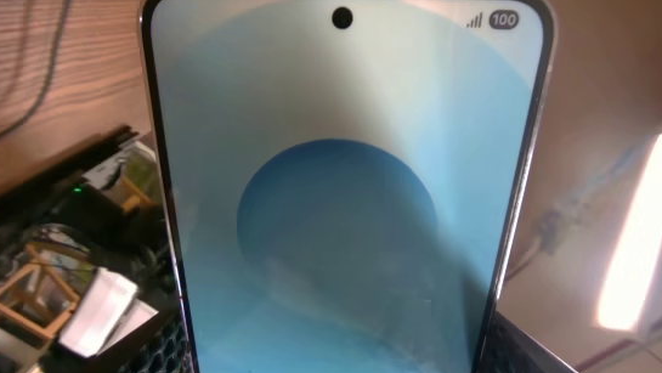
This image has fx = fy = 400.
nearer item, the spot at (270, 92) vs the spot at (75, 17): the spot at (270, 92)
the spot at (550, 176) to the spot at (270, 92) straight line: 2.439 meters
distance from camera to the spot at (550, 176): 2.173 meters
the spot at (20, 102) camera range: 0.317 meters
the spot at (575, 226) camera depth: 2.283 meters
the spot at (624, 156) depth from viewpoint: 2.026 meters
